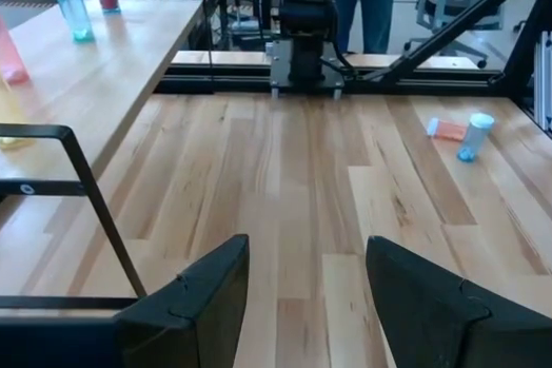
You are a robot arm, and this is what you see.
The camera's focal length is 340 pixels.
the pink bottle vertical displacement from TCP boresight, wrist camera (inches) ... up: 2.2
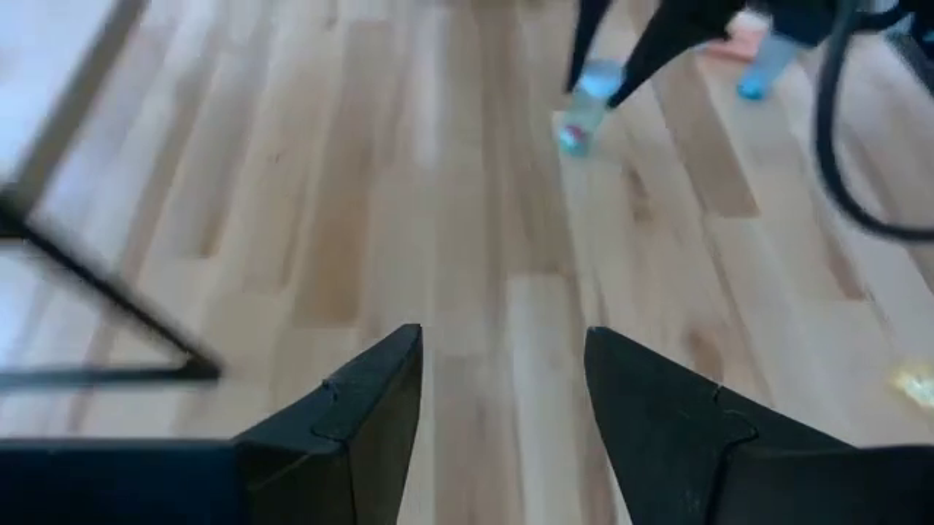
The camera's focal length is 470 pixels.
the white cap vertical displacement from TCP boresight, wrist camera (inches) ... up: 2.6
